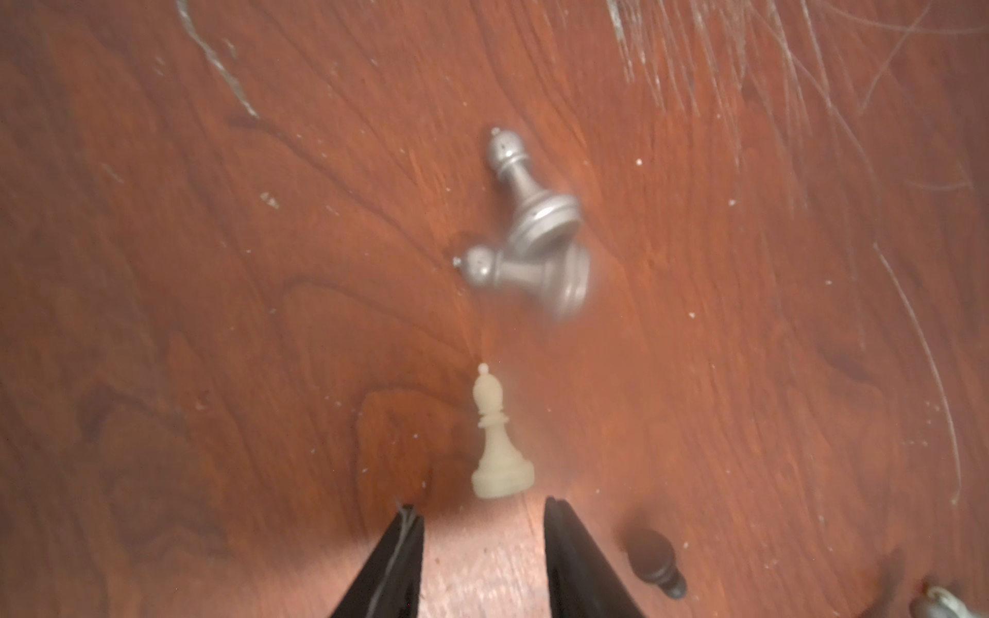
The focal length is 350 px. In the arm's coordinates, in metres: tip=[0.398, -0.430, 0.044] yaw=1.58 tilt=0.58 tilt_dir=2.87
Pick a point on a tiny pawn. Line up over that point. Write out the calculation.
Tiny pawn: pixel (655, 562)
Spot straight below the gripper: (480, 489)
Offset right in the image ≈ 0.069 m
Offset up in the image ≈ -0.033 m
Image right, in the arm's axes = (cos(yaw), sin(yaw)) = (cos(1.58), sin(1.58)) = (-0.009, 1.000)
Image up, in the arm's axes = (-sin(yaw), cos(yaw)) = (-1.000, -0.009)
Move = offset right * image right + offset up * image up = 0.069 * (-0.009, 1.000) + (-0.033) * (-1.000, -0.009) = (0.032, 0.069) m
Goal = tip + move = (0.398, -0.430) + (0.032, 0.069) = (0.430, -0.361) m
Length of the move = sqrt(0.032^2 + 0.069^2) = 0.076 m
Lined up before moving (within 0.02 m)? 0.076 >= 0.02, so no
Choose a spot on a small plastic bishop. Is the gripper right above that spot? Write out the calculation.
Small plastic bishop: pixel (495, 439)
Spot straight below the gripper: (480, 489)
Offset right in the image ≈ 0.006 m
Offset up in the image ≈ 0.014 m
Image right, in the arm's axes = (cos(yaw), sin(yaw)) = (cos(1.58), sin(1.58)) = (-0.009, 1.000)
Image up, in the arm's axes = (-sin(yaw), cos(yaw)) = (-1.000, -0.009)
Move = offset right * image right + offset up * image up = 0.006 * (-0.009, 1.000) + 0.014 * (-1.000, -0.009) = (-0.014, 0.006) m
Goal = tip + move = (0.398, -0.430) + (-0.014, 0.006) = (0.384, -0.424) m
Length of the move = sqrt((-0.014)^2 + 0.006^2) = 0.015 m
Lined up (within 0.02 m)? 0.015 < 0.02, so yes
